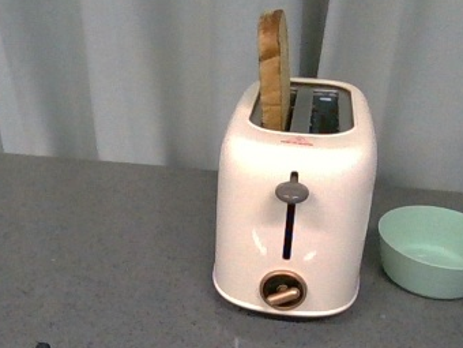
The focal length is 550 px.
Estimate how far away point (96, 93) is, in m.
0.739
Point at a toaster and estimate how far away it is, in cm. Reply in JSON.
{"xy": [294, 186], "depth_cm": 39.1}
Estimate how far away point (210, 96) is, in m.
0.724
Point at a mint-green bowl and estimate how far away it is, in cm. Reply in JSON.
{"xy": [440, 251], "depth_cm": 58.6}
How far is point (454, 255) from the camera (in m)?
0.576
